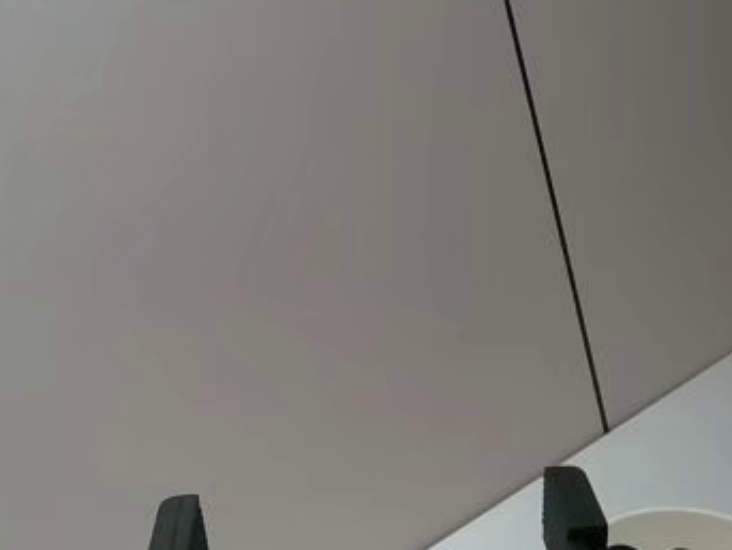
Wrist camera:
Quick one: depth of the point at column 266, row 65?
45.4 cm
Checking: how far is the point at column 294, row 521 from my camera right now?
50.8 cm
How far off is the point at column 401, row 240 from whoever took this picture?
51.3 cm
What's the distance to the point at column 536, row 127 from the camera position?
55.1 cm
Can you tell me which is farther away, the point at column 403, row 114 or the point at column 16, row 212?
the point at column 403, row 114
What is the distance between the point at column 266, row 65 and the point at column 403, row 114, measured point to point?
9.1 cm
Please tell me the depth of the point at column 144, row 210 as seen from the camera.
43.4 cm
